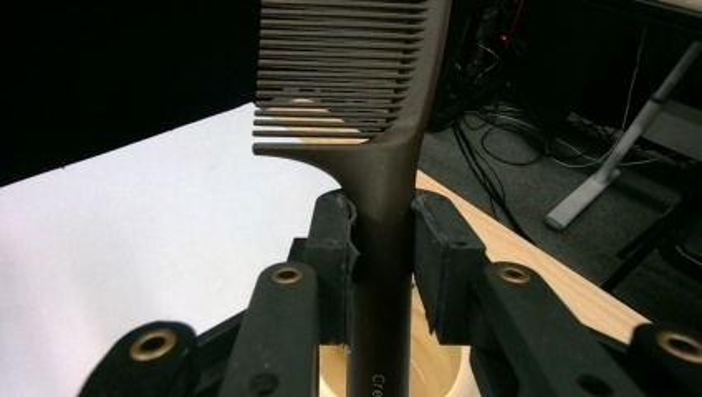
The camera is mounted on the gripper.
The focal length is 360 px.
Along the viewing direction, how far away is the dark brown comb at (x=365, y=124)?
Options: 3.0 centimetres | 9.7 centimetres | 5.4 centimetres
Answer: 9.7 centimetres
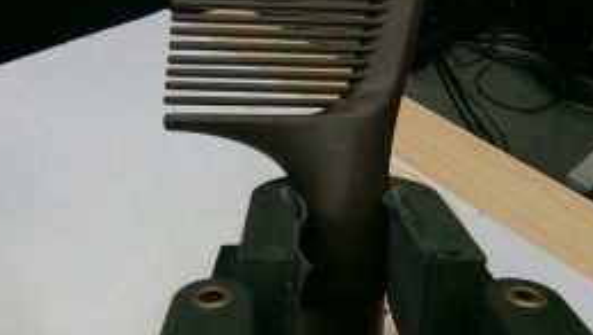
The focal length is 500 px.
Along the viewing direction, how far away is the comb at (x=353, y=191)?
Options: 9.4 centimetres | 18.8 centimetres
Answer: 9.4 centimetres
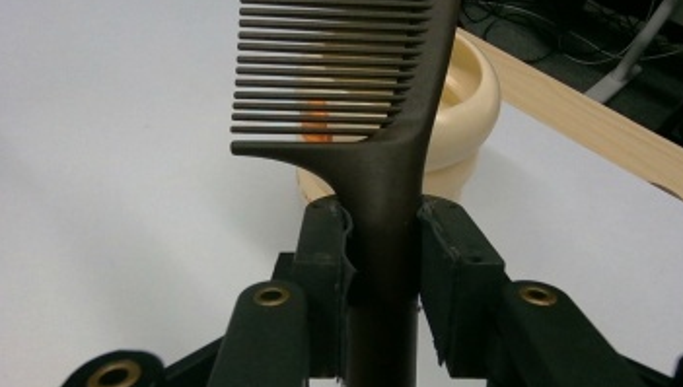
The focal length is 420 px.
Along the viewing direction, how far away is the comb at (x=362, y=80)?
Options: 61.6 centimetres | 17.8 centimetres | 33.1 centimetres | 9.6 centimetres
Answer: 9.6 centimetres
